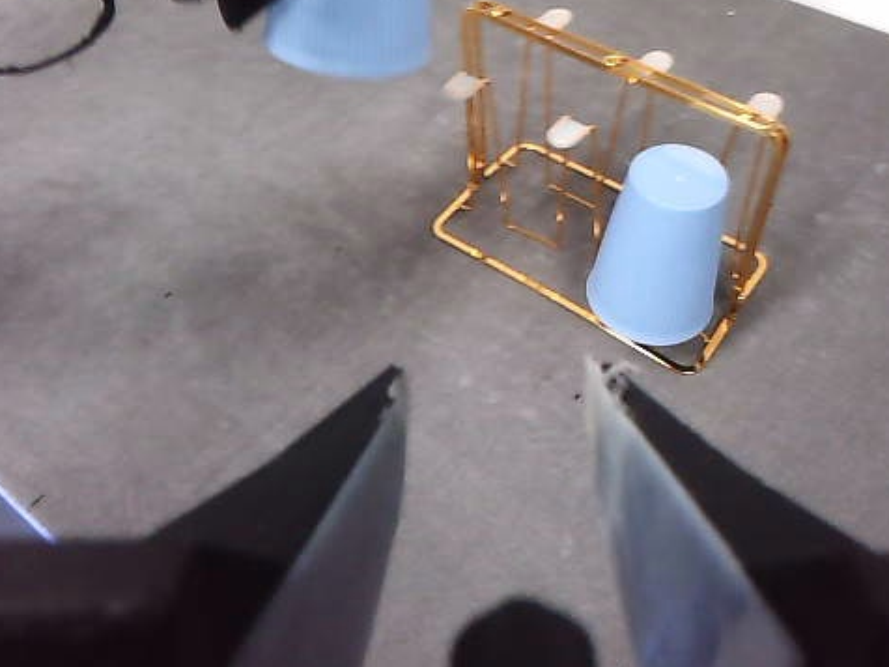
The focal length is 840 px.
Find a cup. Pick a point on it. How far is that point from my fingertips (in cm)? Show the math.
Where the fingertips would meet: pixel (510, 386), depth ≈ 13.4 cm
Cup: pixel (652, 281), depth ≈ 49.0 cm
Ahead = object depth − fingertip depth = 49.0 − 13.4 = 35.6 cm
Right of the fingertips ≈ 8.2 cm
Down from the fingertips ≈ 0.8 cm
Distance = √(ahead² + right² + down²) = √(35.6² + 8.2² + 0.8²) = 36.5 cm
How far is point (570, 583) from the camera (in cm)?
46.5
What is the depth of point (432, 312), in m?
0.586
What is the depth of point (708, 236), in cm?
47.5
